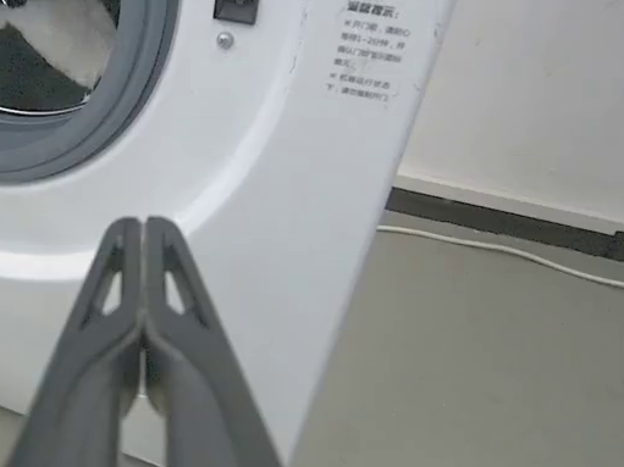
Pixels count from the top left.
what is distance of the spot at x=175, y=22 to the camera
32.1 cm
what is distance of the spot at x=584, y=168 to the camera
92.5 cm
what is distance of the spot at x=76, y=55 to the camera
51.6 cm
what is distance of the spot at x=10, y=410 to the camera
58.2 cm
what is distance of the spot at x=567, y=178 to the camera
93.6 cm
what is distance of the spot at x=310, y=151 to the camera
33.2 cm
